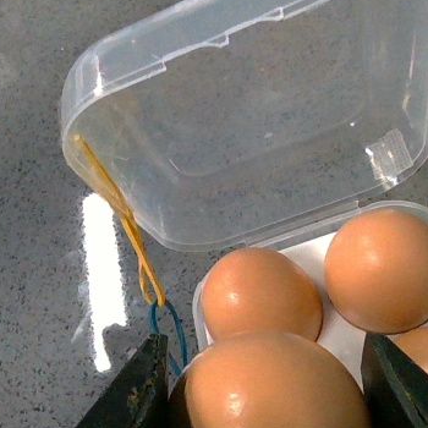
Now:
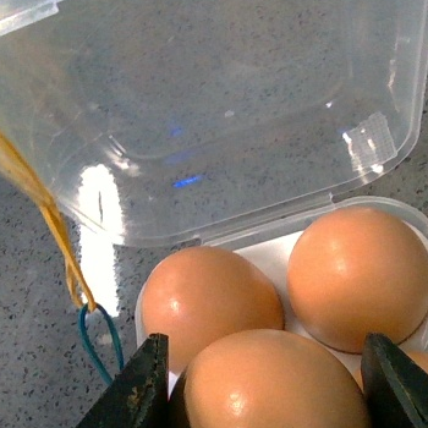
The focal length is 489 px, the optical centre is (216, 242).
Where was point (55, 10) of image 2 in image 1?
[164, 68]
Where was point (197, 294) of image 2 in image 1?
[251, 289]
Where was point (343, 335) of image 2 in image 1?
[374, 318]
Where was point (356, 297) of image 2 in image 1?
[387, 284]
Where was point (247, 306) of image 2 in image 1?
[293, 298]
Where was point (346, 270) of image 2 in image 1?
[377, 262]
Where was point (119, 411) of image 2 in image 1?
on the gripper
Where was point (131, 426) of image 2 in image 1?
on the gripper
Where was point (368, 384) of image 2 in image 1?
on the gripper
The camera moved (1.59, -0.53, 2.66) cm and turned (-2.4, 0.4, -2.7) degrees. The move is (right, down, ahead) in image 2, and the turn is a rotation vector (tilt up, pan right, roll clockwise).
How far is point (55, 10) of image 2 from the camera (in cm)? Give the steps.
Match in image 1: (164, 68)
Lens distortion: small
With the camera's turn undone = (164, 68) rotated by (2.4, -0.4, 2.7) degrees = (169, 42)
Parallax in x = 169 − 55 = 114 px
Pixels from centre = 169 − 216 = -47 px
Depth = (focal length × move right − pixels from centre × move ahead) / parallax = (489 × 1.59 − (-47) × 2.66) / 114 = (777.51 − (-125.02)) / 114 = 902.53 / 114 = 7.9 cm
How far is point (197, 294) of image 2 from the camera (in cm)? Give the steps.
Match in image 1: (251, 289)
Lens distortion: small
With the camera's turn undone = (251, 289) rotated by (2.4, -0.4, 2.7) degrees = (246, 270)
Parallax in x = 246 − 197 = 49 px
Pixels from centre = 246 − 216 = 30 px
Depth = (focal length × move right − pixels from centre × move ahead) / parallax = (489 × 1.59 − 30 × 2.66) / 49 = (777.51 − 79.8) / 49 = 697.71 / 49 = 14.2 cm
